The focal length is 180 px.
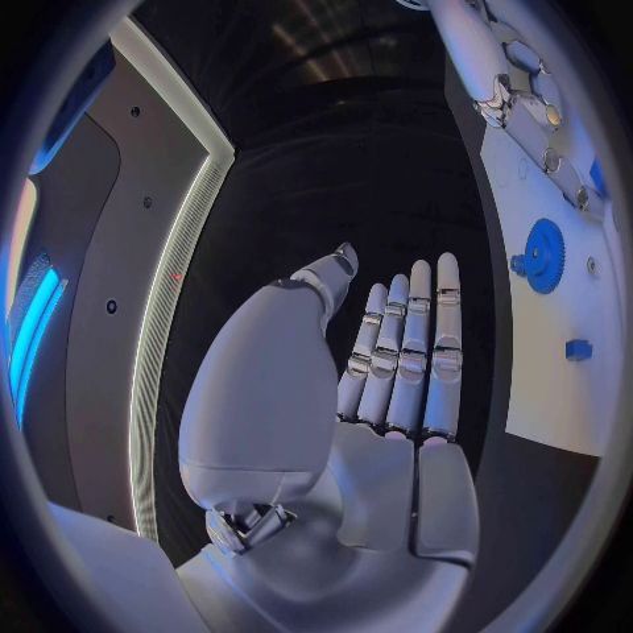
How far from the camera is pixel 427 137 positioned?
61.4 cm

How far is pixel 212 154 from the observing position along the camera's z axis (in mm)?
1175

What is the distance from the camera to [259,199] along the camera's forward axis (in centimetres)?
94.4

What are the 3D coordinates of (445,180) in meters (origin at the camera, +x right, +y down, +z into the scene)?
(0.519, -0.454, 0.548)

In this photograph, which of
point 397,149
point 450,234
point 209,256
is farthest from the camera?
point 209,256

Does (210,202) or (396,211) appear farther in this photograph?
(210,202)

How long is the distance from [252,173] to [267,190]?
0.299m

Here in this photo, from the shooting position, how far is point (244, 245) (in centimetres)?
89.0

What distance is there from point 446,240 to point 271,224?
0.781 m

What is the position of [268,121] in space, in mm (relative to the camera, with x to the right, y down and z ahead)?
(-400, -1223, 1048)

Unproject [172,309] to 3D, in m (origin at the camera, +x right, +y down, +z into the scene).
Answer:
(-1.094, -0.045, 1.059)

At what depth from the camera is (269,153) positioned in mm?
1043

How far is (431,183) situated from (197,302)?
134.6 centimetres

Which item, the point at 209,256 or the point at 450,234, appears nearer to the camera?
the point at 450,234

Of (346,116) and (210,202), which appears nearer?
(346,116)

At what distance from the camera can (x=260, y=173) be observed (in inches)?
40.11

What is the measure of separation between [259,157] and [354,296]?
1.173m

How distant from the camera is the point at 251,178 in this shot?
3.451 ft

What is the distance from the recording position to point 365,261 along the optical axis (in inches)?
23.89

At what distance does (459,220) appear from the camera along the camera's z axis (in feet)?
1.641

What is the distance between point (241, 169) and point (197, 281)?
78.2cm

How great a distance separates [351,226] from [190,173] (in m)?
1.448

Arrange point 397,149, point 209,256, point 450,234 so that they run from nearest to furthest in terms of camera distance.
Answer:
1. point 450,234
2. point 397,149
3. point 209,256
